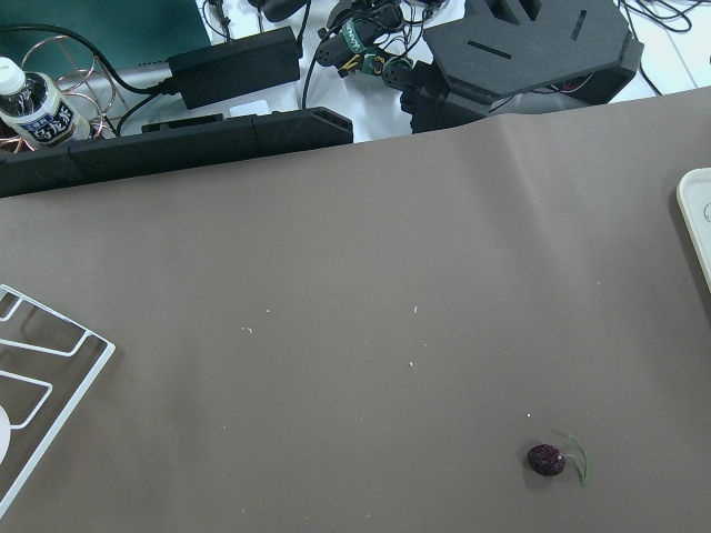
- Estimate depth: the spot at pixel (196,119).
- The camera's distance to the spot at pixel (196,119) comes out to 64.5 centimeters.
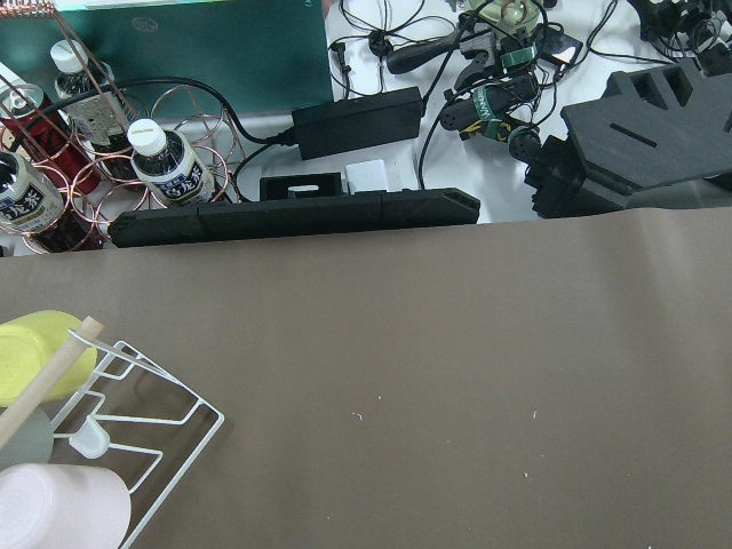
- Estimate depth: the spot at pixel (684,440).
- The camera's distance to the spot at pixel (684,440) comes out to 49.0 centimeters.
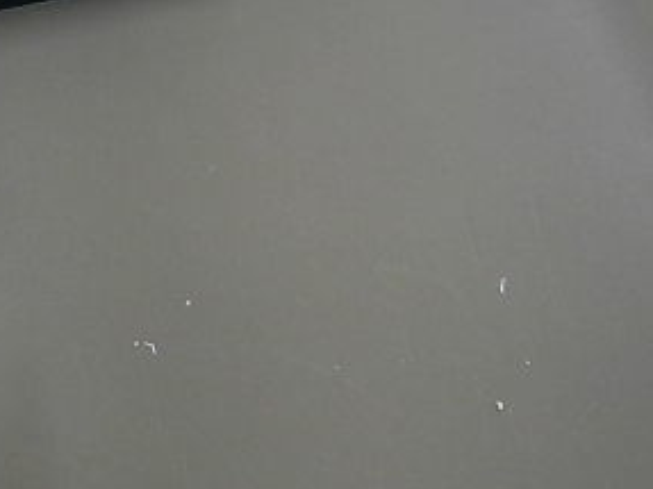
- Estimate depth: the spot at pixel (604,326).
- The camera's distance to the spot at pixel (604,326) comes out to 49.0 centimeters.
